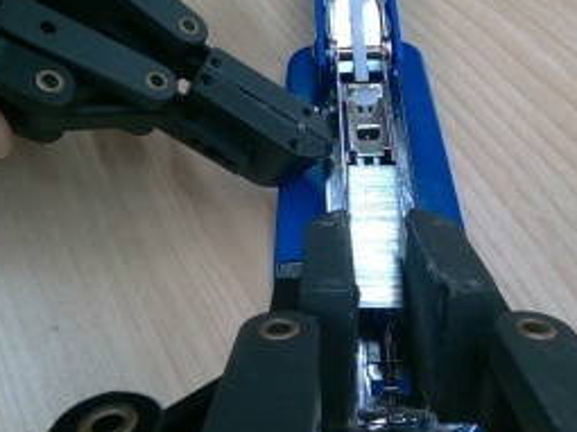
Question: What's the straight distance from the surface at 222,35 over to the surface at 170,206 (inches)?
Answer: 3.0 in

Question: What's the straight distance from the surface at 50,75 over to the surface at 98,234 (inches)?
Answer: 2.6 in

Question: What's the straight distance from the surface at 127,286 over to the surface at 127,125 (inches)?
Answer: 2.1 in

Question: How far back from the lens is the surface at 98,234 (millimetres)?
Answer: 164 mm

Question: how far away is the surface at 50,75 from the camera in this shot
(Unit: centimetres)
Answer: 10.9 cm

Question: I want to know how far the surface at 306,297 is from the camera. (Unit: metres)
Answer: 0.075 m

